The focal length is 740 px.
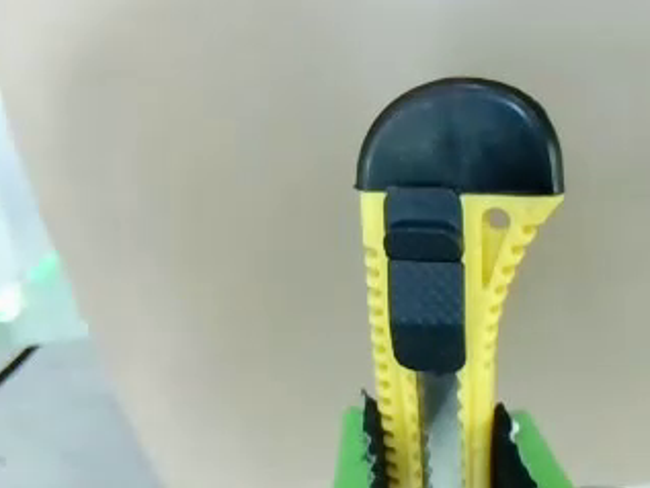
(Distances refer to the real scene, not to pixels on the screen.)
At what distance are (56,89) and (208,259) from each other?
0.10 m

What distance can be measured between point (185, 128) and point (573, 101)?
0.15m

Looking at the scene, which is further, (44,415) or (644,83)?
(44,415)

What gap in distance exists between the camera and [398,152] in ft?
0.42

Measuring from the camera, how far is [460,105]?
12.2 cm

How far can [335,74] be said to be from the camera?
268 mm

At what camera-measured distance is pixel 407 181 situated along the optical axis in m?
0.13

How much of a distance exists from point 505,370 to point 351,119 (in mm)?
120

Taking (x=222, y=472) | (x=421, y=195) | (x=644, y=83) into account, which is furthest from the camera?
(x=222, y=472)

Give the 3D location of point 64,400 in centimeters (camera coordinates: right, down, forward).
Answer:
(-59.6, 35.0, 160.2)

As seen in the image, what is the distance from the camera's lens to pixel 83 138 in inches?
11.97

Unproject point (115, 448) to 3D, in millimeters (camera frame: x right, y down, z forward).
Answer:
(-485, 460, 1622)

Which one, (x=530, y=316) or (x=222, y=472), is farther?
(x=222, y=472)

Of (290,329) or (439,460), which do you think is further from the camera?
(290,329)

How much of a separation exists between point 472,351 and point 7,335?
482 mm

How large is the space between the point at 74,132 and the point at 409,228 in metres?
0.22

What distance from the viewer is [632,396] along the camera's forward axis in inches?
11.46

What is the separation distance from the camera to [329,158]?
0.28 metres

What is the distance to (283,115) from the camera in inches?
10.98

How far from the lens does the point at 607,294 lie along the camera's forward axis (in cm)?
27.5

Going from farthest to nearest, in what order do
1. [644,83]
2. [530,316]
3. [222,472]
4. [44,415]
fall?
[44,415] > [222,472] > [530,316] > [644,83]

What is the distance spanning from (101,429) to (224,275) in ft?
4.71

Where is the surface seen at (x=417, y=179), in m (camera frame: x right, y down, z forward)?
(0.016, -0.011, 0.128)
